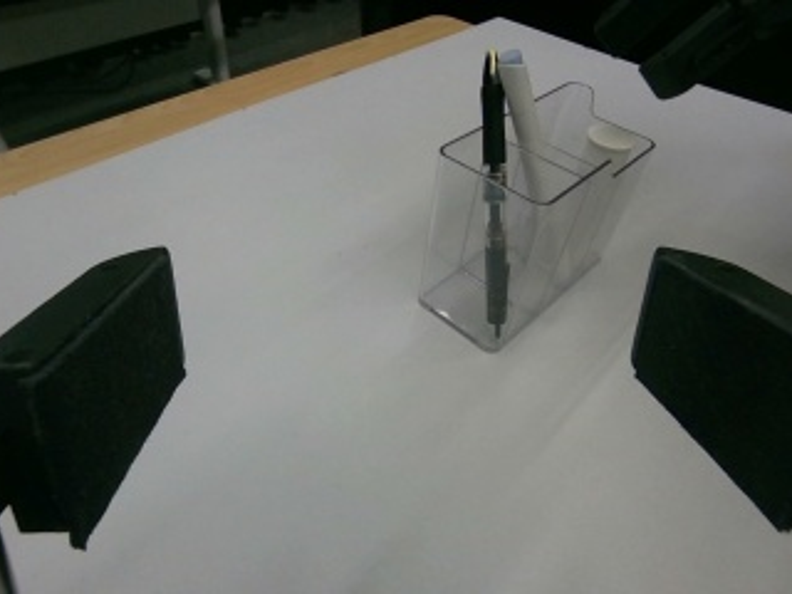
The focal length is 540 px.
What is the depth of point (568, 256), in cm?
29.5
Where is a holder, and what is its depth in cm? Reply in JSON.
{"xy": [543, 238], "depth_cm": 24.9}
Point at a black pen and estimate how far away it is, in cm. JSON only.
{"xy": [496, 266], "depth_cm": 26.6}
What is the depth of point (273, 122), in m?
0.482
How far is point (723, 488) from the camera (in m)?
0.252
